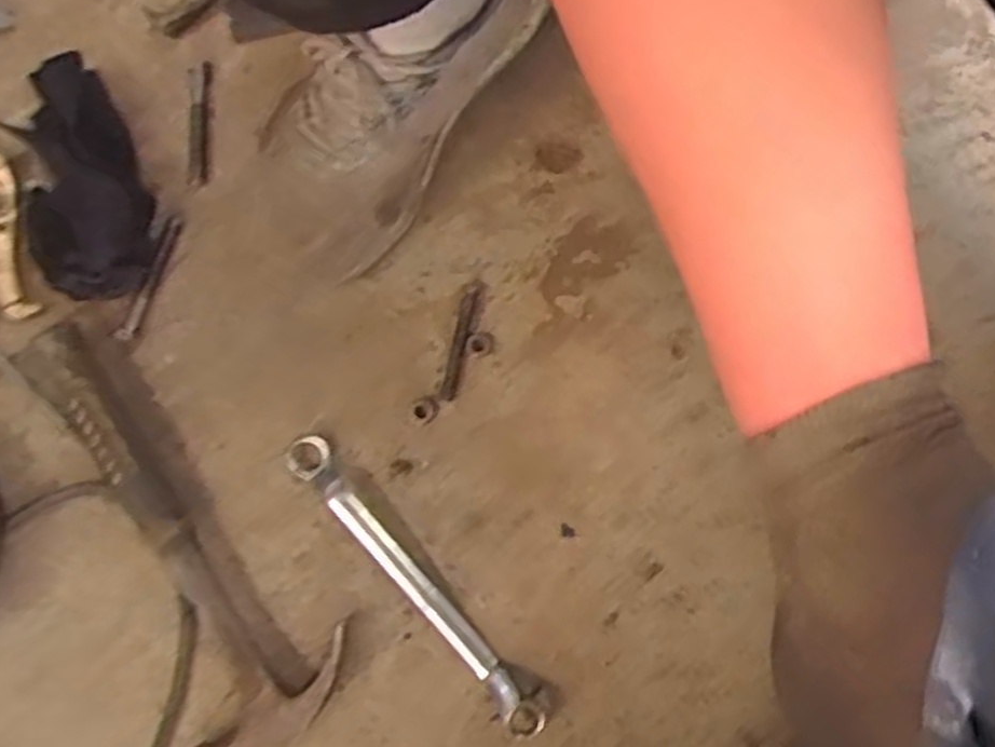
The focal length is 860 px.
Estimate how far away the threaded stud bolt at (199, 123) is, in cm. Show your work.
Endpoints: (200, 63), (199, 187)
Actual size ≈ 9.4 cm
Size in pixels = √((200 - 199)² + (187 - 63)²) = 124 px
Depth = focal length · actual size / size in pixels = 860 · 9.4 / 124 = 65.2 cm
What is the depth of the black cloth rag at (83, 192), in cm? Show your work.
Endpoints: (70, 50), (98, 301)
Actual size ≈ 18.2 cm
Size in pixels = √((98 - 70)² + (301 - 50)²) = 253 px
Depth = focal length · actual size / size in pixels = 860 · 18.2 / 253 = 61.9 cm
